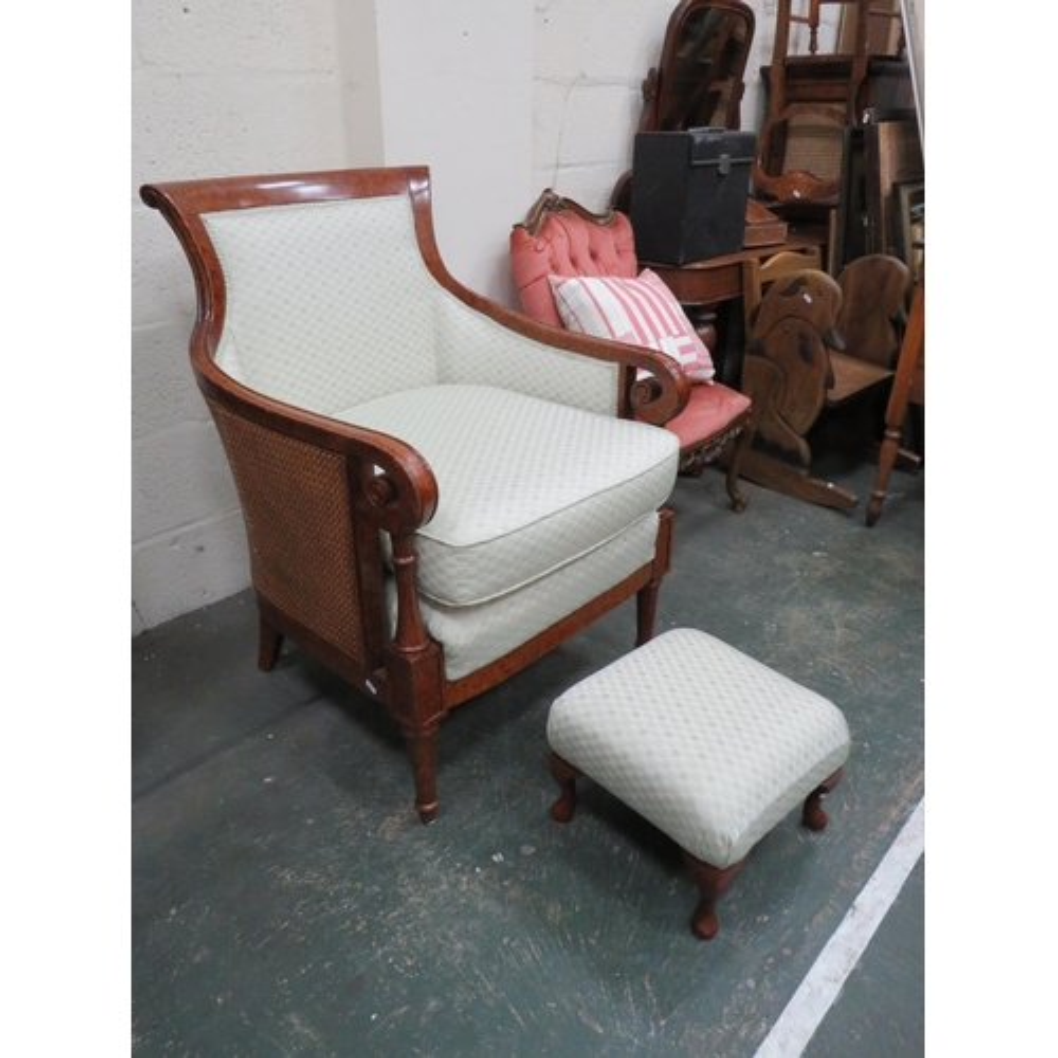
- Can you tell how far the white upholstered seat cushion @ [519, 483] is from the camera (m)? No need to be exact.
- Approximately 2.14 m.
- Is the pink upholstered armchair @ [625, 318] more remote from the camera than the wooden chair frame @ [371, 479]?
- yes
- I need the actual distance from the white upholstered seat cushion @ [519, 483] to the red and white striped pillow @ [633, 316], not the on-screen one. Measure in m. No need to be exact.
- 0.80 m
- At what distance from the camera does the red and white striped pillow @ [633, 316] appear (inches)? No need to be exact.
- Estimated at 110 in.
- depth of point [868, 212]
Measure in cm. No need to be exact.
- About 350 cm from the camera.
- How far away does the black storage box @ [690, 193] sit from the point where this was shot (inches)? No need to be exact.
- Around 120 in.
